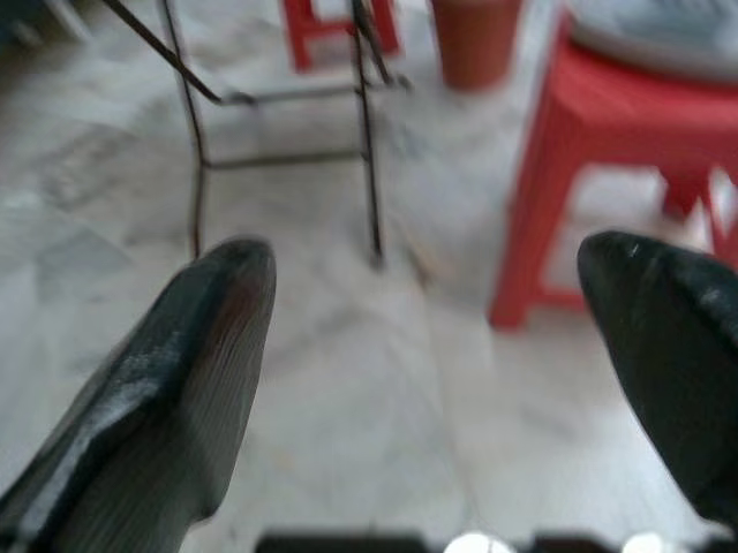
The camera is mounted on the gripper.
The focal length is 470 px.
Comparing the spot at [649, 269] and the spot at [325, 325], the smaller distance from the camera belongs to the spot at [649, 269].
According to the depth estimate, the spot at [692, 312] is 67 millimeters from the camera.
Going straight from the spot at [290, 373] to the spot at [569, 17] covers 718 millimeters.
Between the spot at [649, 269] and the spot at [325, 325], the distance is 871 millimeters.
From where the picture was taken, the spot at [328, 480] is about 773 millimeters away.
